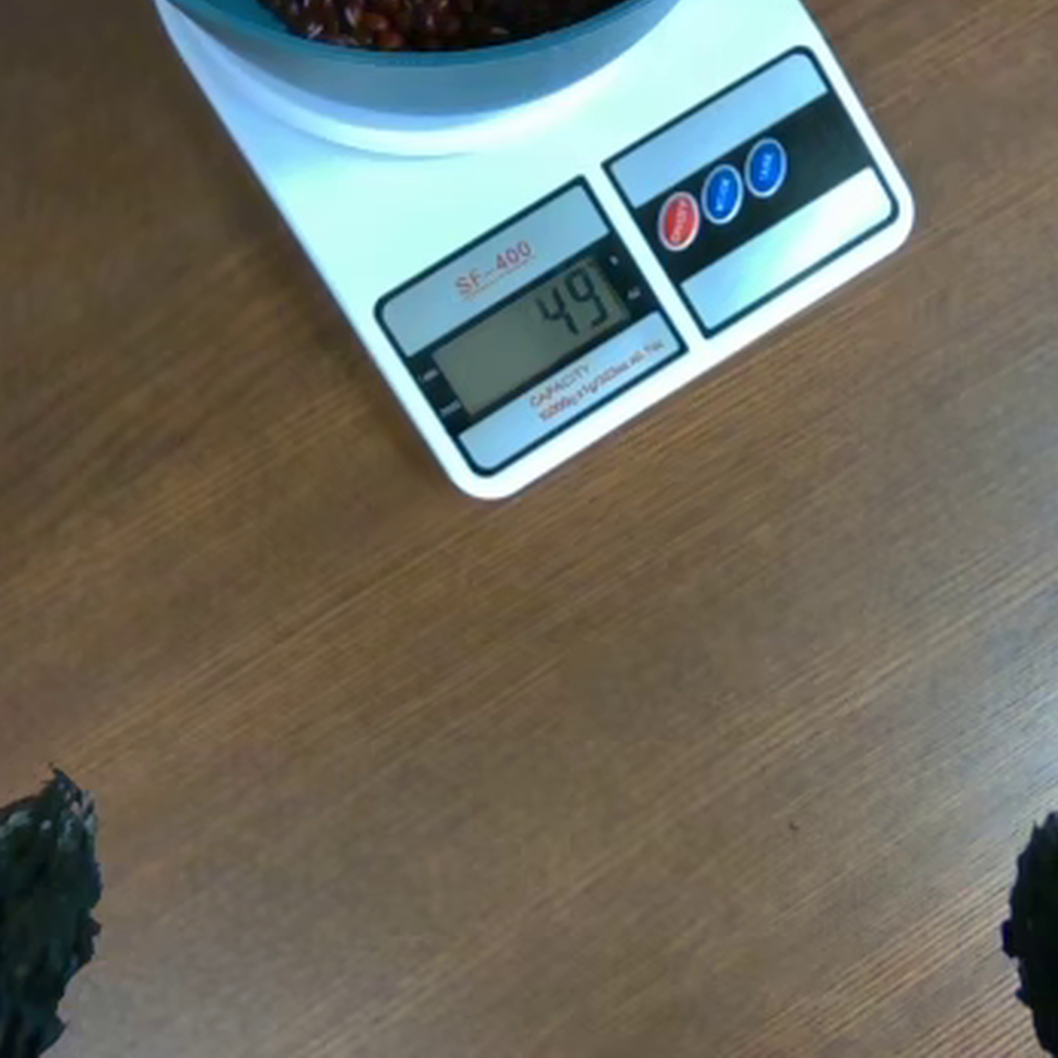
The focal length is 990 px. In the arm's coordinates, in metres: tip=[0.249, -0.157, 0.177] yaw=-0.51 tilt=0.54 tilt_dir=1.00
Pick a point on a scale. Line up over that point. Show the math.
Scale: pixel (565, 245)
Spot straight below the gripper: (543, 685)
Gap right in the image: about 0.004 m
Gap up in the image: about 0.119 m
Image right, in the arm's axes = (cos(yaw), sin(yaw)) = (cos(-0.51), sin(-0.51)) = (0.873, -0.488)
Image up, in the arm's axes = (-sin(yaw), cos(yaw)) = (0.488, 0.873)
Move = gap right * image right + gap up * image up = 0.004 * (0.873, -0.488) + 0.119 * (0.488, 0.873) = (0.062, 0.102) m
Target = tip + move = (0.249, -0.157) + (0.062, 0.102) = (0.311, -0.055) m
Length of the move = sqrt(0.062^2 + 0.102^2) = 0.119 m
Lined up before the move (within 0.02 m)? 0.119 >= 0.02, so no
